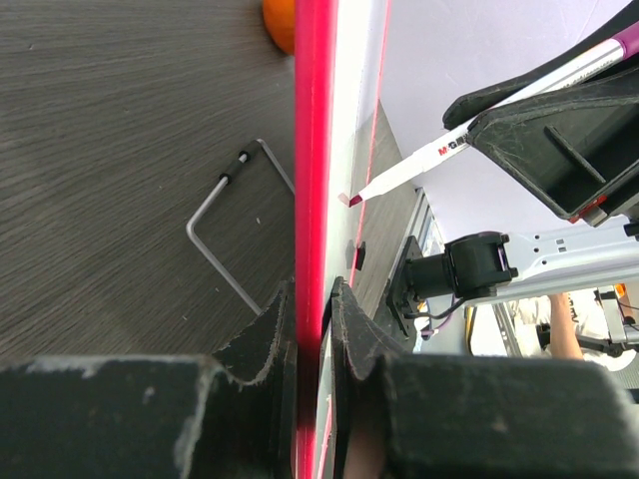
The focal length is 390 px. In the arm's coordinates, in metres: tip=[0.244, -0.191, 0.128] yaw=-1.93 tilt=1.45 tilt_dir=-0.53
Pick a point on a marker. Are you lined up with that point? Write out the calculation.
Marker: pixel (617, 49)
Spot straight below the gripper: (131, 335)
Error right in the picture ≈ 0.045 m
Error up in the picture ≈ 0.093 m
Picture right, in the arm's axes = (cos(yaw), sin(yaw)) = (cos(-1.93), sin(-1.93)) = (-0.352, -0.936)
Picture up, in the arm's axes = (-sin(yaw), cos(yaw)) = (0.936, -0.352)
Move = error right * picture right + error up * picture up = 0.045 * (-0.352, -0.936) + 0.093 * (0.936, -0.352) = (0.071, -0.075) m
New position = tip + move = (0.244, -0.191) + (0.071, -0.075) = (0.315, -0.266) m
Length of the move = sqrt(0.071^2 + (-0.075)^2) = 0.103 m
Lined up (within 0.02 m)? 0.103 >= 0.02, so no
